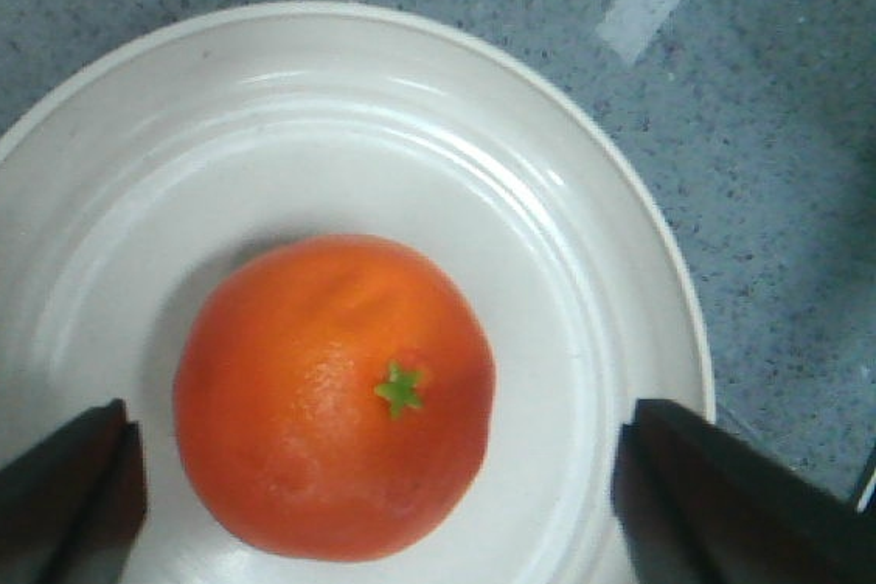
Across, is the orange bigger than 11 centimetres? Answer in JSON.
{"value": false}
Estimate the distance that separates the orange at (336,375) and the plate at (243,131). Answer in cm. Round it. Answer in JSON.
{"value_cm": 8}
the plate or the orange nearer to camera
Answer in JSON.
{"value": "orange"}
